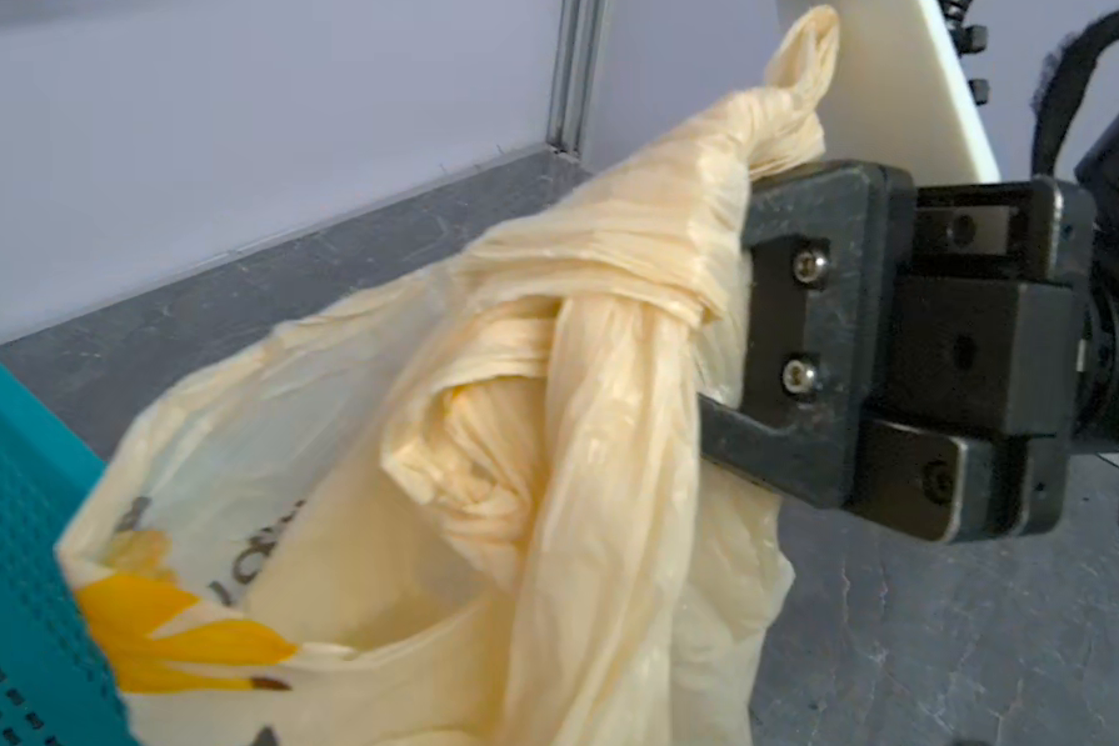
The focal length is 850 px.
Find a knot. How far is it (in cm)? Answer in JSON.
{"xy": [608, 289], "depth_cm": 13.2}
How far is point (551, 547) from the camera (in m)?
0.125
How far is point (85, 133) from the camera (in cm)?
54.5
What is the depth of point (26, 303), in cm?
55.5
